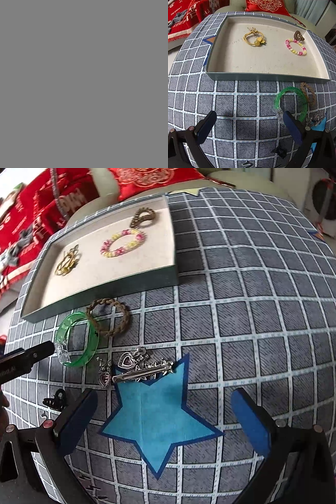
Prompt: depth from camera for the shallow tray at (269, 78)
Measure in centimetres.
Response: I'd say 13.4 cm.

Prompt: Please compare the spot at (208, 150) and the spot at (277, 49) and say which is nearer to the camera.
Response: The spot at (208, 150).

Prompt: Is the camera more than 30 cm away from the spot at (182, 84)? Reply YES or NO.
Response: NO

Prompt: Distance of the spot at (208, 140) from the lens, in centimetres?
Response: Maybe 10.4 cm.

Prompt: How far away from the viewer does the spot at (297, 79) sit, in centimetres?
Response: 13.9 cm from the camera.

